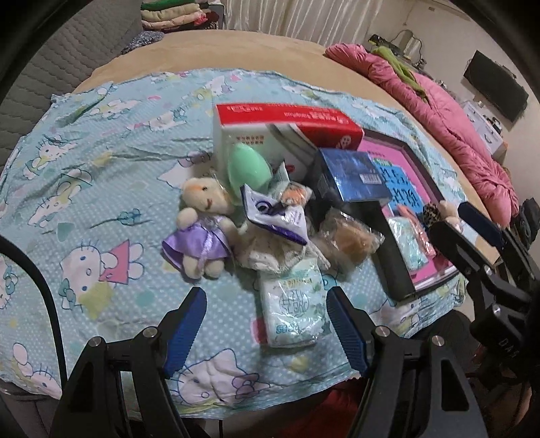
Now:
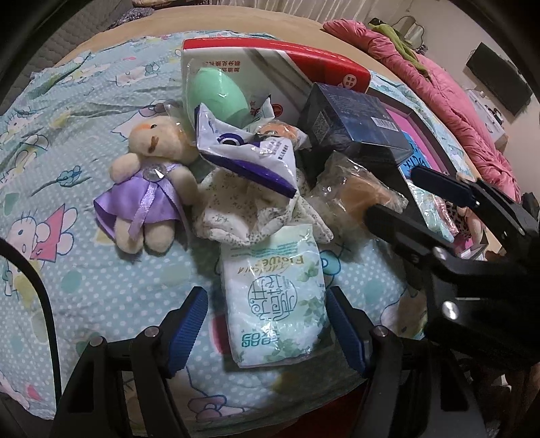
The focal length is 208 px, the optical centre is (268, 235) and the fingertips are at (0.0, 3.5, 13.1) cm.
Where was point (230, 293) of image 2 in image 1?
[268, 301]
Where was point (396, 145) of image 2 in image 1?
[377, 196]
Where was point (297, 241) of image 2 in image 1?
[307, 269]
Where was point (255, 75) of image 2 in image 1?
[275, 145]
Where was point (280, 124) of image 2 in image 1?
[294, 190]
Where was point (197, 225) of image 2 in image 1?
[241, 259]
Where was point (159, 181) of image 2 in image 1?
[214, 230]
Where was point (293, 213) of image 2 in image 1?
[305, 252]
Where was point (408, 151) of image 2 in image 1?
[388, 197]
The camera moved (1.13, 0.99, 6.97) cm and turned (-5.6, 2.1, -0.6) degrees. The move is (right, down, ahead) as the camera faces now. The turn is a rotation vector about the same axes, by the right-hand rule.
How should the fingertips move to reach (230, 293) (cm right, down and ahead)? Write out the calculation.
In image 1: (268, 301)
Lens distortion: small
Corrected for the turn = (268, 301) rotated by (5.6, -2.1, 0.6) degrees = (260, 279)
Disparity in x = 260 - 230 = 30 px
Pixels from centre = 260 - 268 = -8 px
Depth = (focal length * move right - pixels from centre * move ahead) / disparity = (208 * 1.13 - (-8) * 6.97) / 30 = (235.04 - (-55.76)) / 30 = 290.8 / 30 = 9.7 cm
Right of the camera = (x - centre x) * depth / focal length = (230 - 268) * 9.7 / 208 = -1.8 cm
Down from the camera = (y - centre y) * depth / focal length = (293 - 235) * 9.7 / 208 = 2.7 cm
From the fingertips = (right, down, depth) - fingertips = (-1.8, 2.7, 9.7) - (0.0, 3.5, 13.1) = (-1.8, -0.8, -3.4) cm
Between the fingers? maybe
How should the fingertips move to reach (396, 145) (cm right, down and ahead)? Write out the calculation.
In image 1: (377, 196)
Lens distortion: too large to triangulate
Depth by eye ≈ 12.8 cm
Right of the camera ≈ 10.0 cm
Down from the camera ≈ -7.1 cm
From the fingertips = (right, down, depth) - fingertips = (10.0, -7.1, 12.8) - (0.0, 3.5, 13.1) = (10.0, -10.6, -0.3) cm
Between the fingers? no
